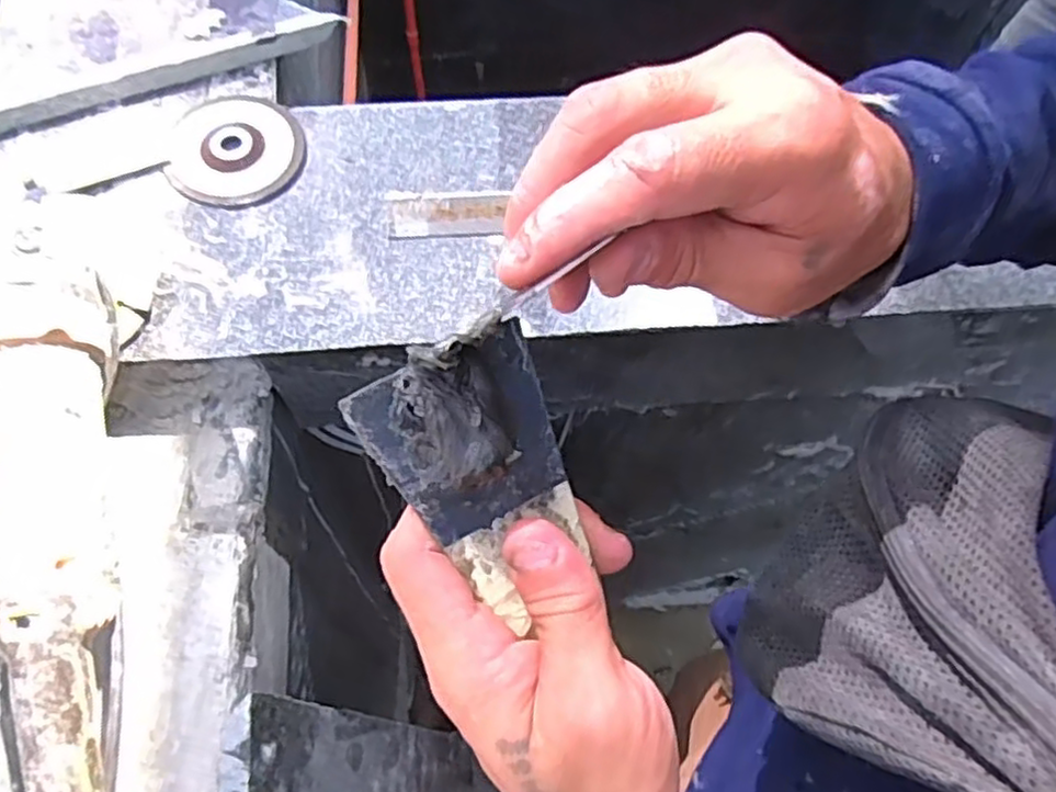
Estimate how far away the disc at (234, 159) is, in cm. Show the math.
Edge pixels: (166, 152), (306, 152)
True span ≈ 10.0 cm
Span in pixels = 306 − 166 = 140 px
Focal length ≈ 760 px
Depth = focal length × true span / span in pixels = 760 × 10.0 / 140 = 54.3 cm
